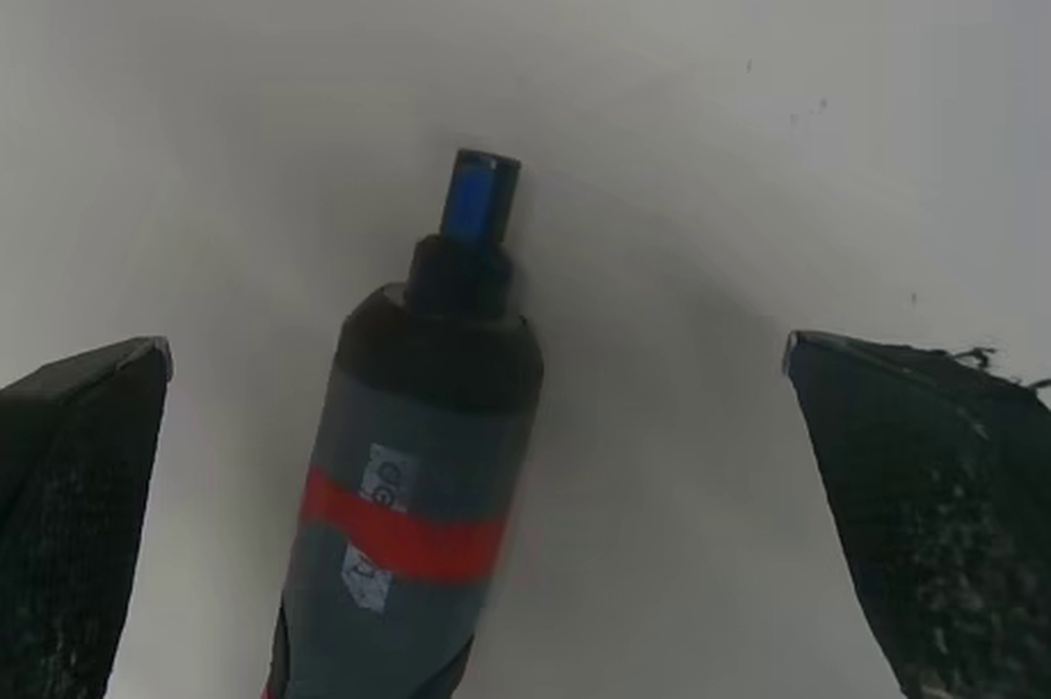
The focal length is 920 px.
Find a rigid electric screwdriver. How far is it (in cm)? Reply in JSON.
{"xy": [439, 364], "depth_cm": 13.2}
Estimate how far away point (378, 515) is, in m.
0.14
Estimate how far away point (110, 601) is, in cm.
8.3
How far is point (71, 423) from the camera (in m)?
0.07
